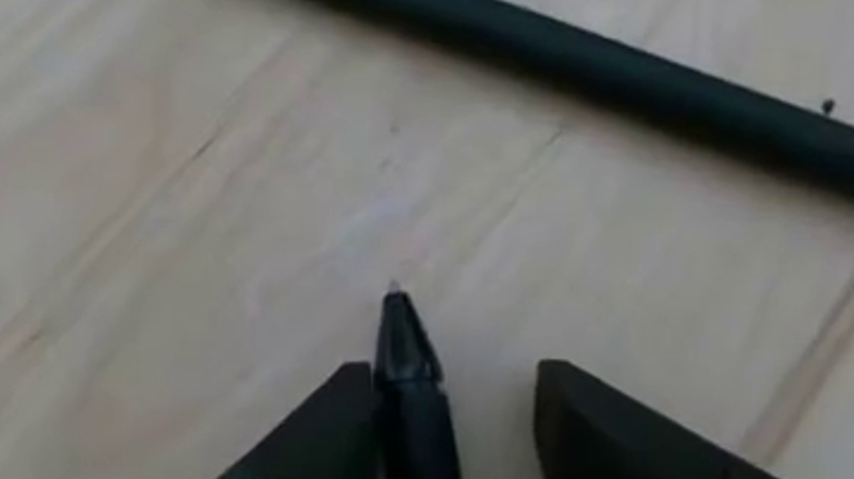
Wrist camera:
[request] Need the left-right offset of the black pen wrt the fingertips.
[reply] left by 5 millimetres
